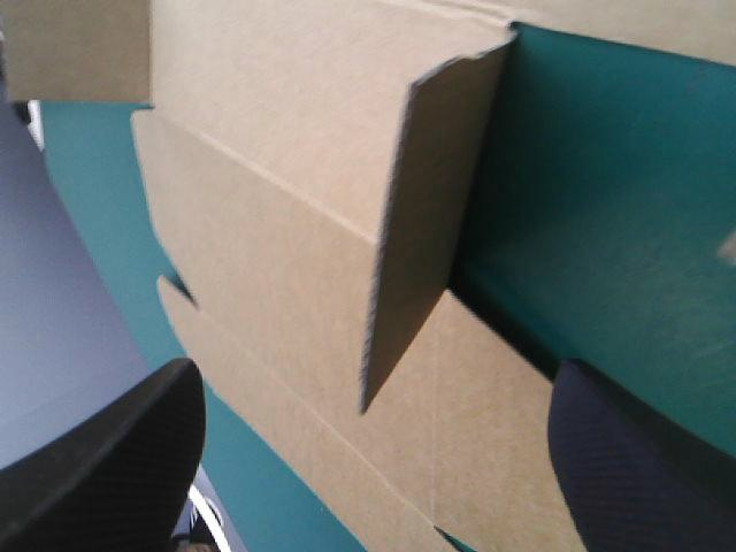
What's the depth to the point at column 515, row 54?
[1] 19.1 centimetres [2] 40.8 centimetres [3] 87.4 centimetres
[1] 19.1 centimetres
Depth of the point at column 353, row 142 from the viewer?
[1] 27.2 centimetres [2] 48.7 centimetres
[1] 27.2 centimetres
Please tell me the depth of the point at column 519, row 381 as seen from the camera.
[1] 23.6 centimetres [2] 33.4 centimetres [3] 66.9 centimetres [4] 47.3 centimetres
[1] 23.6 centimetres
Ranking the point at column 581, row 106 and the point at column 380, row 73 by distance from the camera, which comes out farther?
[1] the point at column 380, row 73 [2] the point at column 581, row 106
[1] the point at column 380, row 73
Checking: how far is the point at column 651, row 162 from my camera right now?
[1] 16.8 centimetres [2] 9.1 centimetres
[1] 16.8 centimetres
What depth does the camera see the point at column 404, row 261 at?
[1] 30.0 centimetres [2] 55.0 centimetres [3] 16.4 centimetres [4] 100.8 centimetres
[3] 16.4 centimetres
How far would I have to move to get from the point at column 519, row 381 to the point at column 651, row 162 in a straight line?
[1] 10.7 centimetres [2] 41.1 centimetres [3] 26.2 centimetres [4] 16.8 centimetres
[1] 10.7 centimetres
